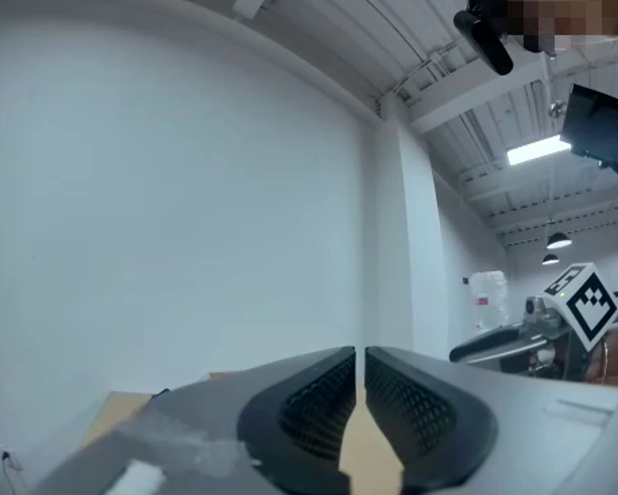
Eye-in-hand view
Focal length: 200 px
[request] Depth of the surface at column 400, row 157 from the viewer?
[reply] 115.2 cm.
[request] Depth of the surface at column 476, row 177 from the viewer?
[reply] 182.1 cm.
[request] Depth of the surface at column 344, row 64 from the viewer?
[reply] 119.9 cm.
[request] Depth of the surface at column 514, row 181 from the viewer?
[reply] 147.1 cm.
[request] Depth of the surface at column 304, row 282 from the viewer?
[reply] 95.0 cm.
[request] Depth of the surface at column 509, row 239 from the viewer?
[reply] 225.0 cm.
